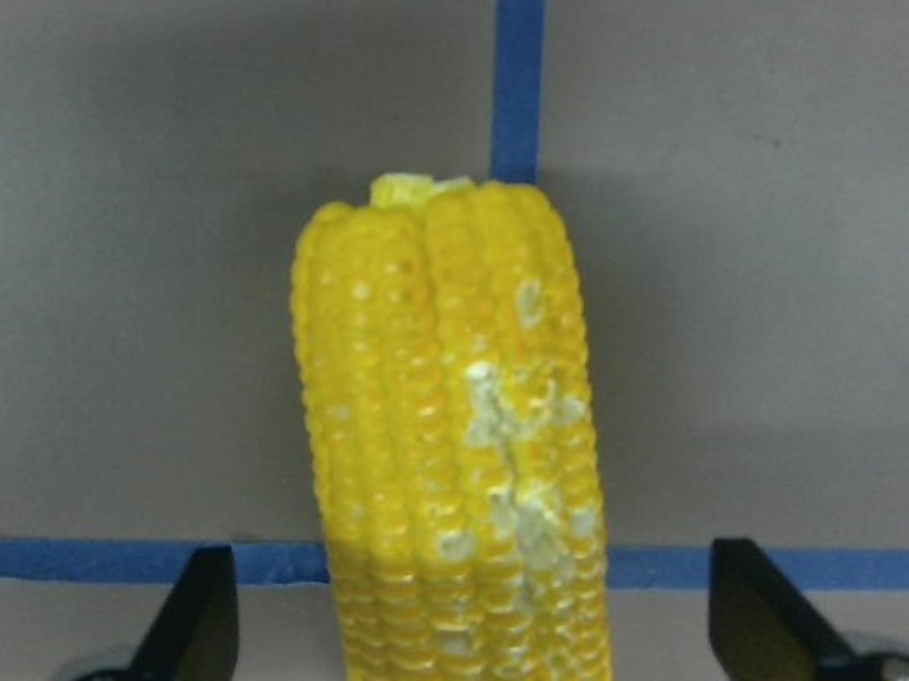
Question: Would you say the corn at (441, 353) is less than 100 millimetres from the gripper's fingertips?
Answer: yes

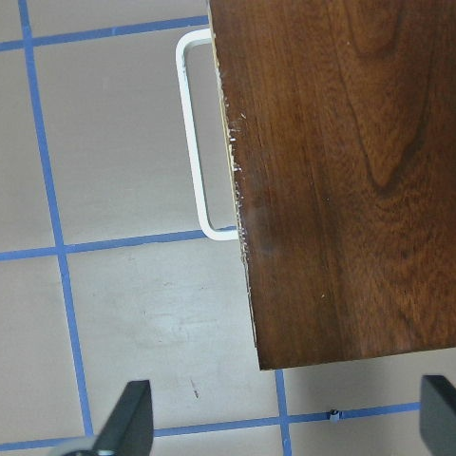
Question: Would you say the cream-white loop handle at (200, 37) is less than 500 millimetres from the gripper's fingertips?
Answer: yes

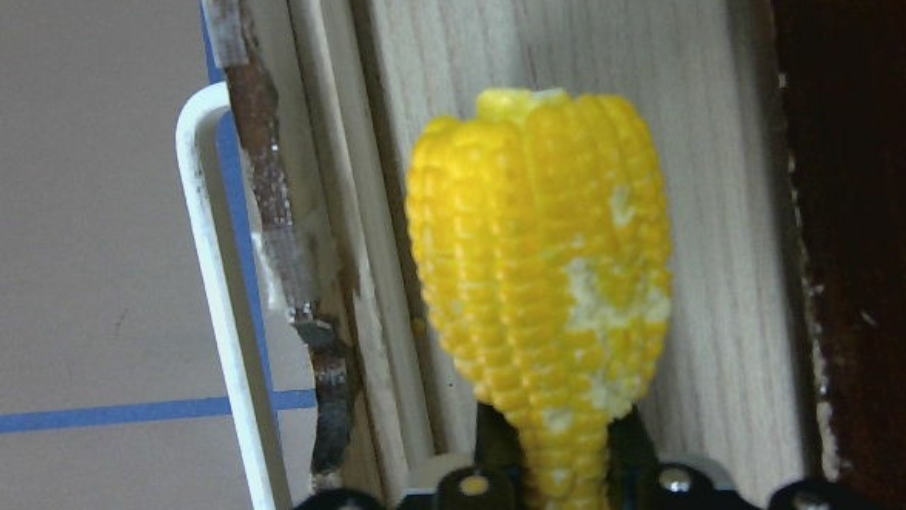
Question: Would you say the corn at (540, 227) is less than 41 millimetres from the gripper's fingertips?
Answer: no

